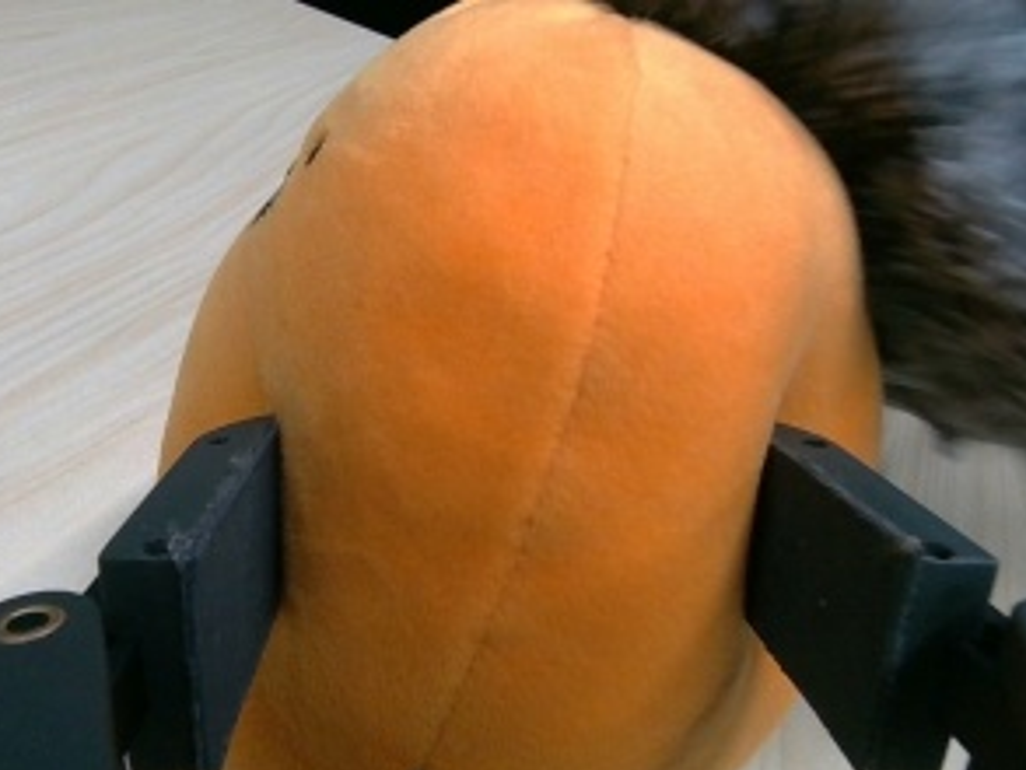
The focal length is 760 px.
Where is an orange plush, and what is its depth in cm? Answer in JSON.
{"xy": [534, 306], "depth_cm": 7.4}
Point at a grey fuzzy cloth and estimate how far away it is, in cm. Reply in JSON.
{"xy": [985, 113], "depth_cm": 10.6}
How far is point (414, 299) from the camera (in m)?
0.08
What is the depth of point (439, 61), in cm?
8.1
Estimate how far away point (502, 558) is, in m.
0.08
